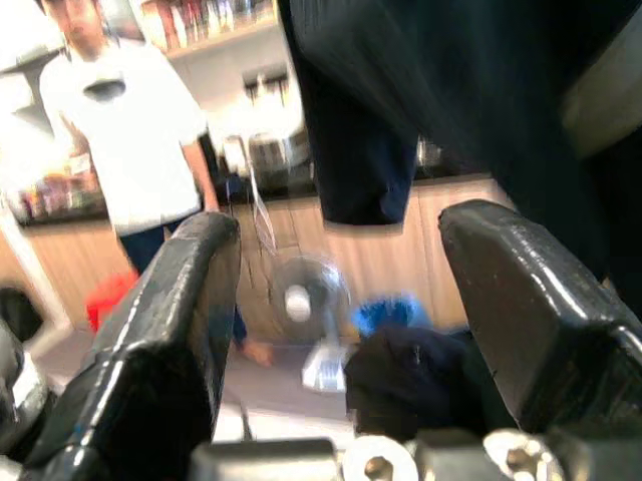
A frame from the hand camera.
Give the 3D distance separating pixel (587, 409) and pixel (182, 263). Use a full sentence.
A string stretched from pixel (587, 409) to pixel (182, 263) would measure 6.9 cm.

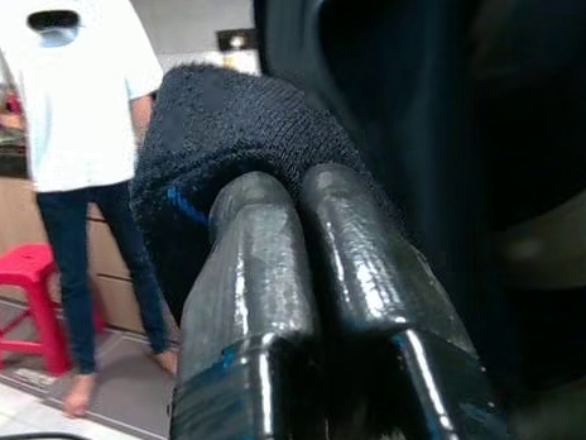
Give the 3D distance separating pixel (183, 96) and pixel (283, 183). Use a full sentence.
A string stretched from pixel (183, 96) to pixel (283, 183) would measure 3.9 cm.

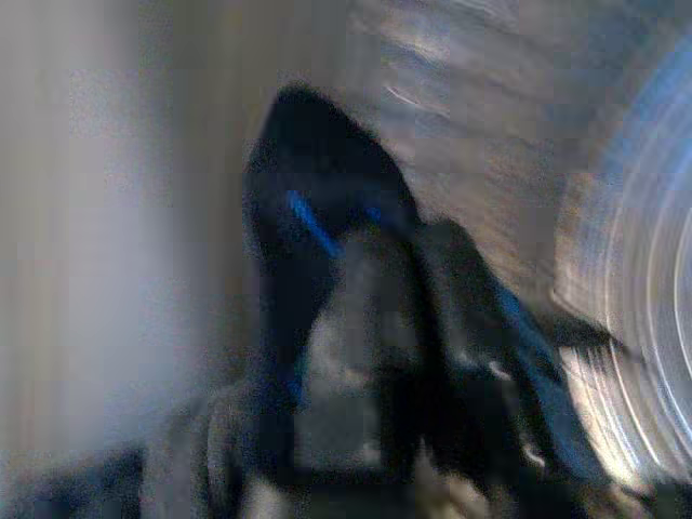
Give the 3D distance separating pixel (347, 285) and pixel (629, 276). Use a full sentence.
A string stretched from pixel (347, 285) to pixel (629, 276) would measure 47.2 cm.

